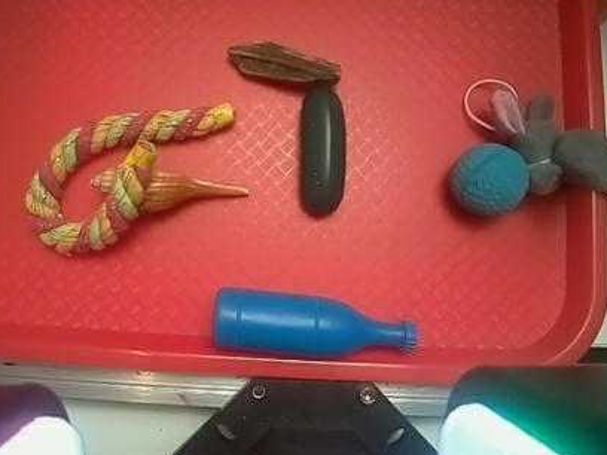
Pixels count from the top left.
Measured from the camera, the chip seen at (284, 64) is 28 cm away.
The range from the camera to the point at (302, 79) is 28 cm.
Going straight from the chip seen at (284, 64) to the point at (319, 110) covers 3 cm.
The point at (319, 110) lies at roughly 28 cm from the camera.
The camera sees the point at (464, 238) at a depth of 30 cm.
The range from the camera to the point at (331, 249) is 29 cm.
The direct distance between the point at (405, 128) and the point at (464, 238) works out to 7 cm.
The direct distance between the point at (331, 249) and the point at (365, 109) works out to 9 cm.
